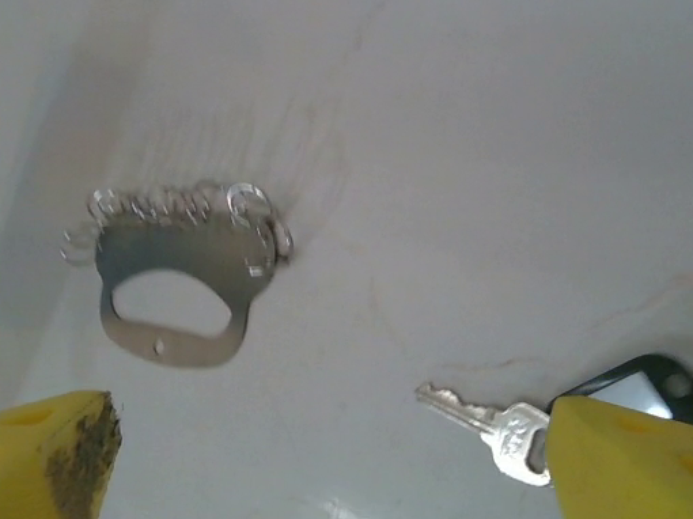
**Where do I need to move, side to side and up and down, to be pointing at the keys at <504, 430> in millimetres? No need to be exact. Spell it out.**
Sixty millimetres right; seventy-two millimetres down

**What's the along-axis gap between the gripper tips and the keys at <504, 430> in millimetres? No need to be exact. Spell it out.**
Sixty-four millimetres

